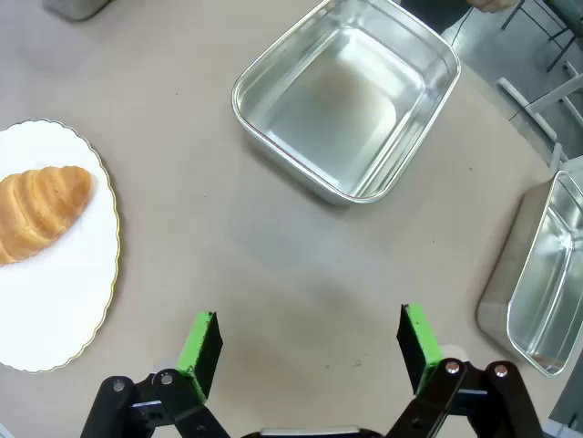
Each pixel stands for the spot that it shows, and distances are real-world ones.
What is the distance between the point at (538, 161) and the point at (399, 367), measured point to point? The distance separating the point at (538, 161) and the point at (399, 367) is roughly 28.3 cm.
So how far away from us is the point at (547, 338) in this picture? The distance from the camera to the point at (547, 338) is 26.4 cm.
The point at (538, 161) and the point at (14, 159): which one is nearer to the camera? Of the point at (538, 161) and the point at (14, 159), the camera is closer to the point at (14, 159).
